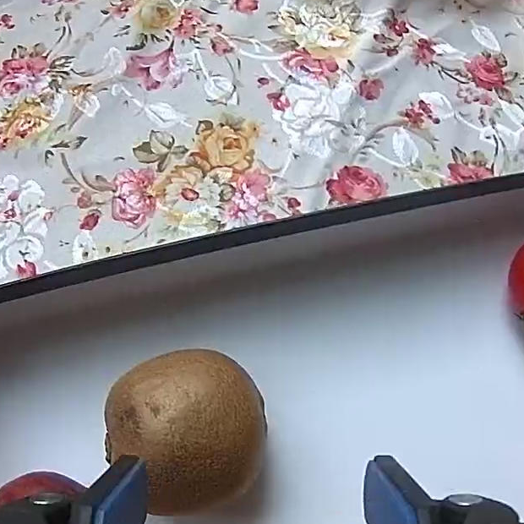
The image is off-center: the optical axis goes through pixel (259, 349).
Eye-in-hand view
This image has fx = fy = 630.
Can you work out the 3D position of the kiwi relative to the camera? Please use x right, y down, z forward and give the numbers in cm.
(-2.2, 3.2, 18.5)
